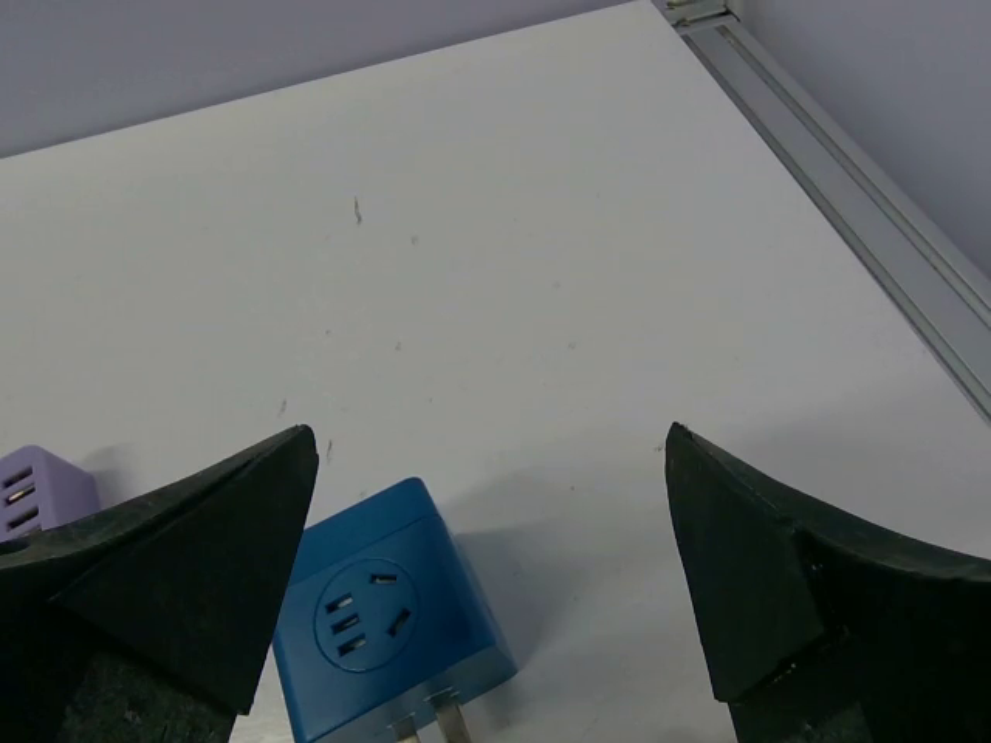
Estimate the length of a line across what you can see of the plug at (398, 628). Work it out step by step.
Actual span ≈ 6.0 cm
Edge pixels: (282, 683), (479, 590)
Span in the image = √((479 − 282)² + (683 − 590)²) = 218 px
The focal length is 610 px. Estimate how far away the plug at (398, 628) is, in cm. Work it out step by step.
Distance from the camera = focal length × actual span ÷ span in the image = 610 × 6.0 ÷ 218 = 16.8 cm
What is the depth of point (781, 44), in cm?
44.0
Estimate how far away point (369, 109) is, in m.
0.428
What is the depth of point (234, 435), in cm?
28.6
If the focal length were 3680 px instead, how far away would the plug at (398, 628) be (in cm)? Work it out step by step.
Distance from the camera = focal length × actual span ÷ span in the image = 3680 × 6.0 ÷ 218 = 101.3 cm
